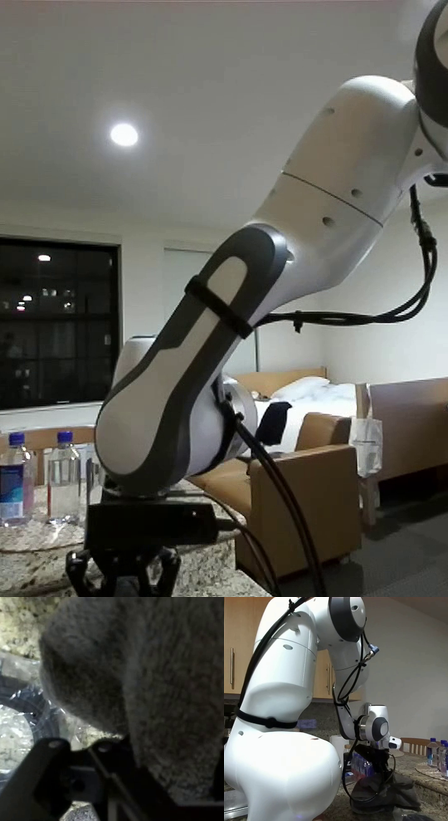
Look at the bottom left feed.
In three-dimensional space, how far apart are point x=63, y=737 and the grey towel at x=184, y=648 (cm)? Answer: 22.3 cm
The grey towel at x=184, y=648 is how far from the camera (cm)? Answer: 12.0 cm
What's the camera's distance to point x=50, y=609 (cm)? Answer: 26.9 cm
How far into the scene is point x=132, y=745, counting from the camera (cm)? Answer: 12.6 cm
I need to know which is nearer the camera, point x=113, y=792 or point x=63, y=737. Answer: point x=113, y=792
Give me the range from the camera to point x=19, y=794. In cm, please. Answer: 9.8 cm
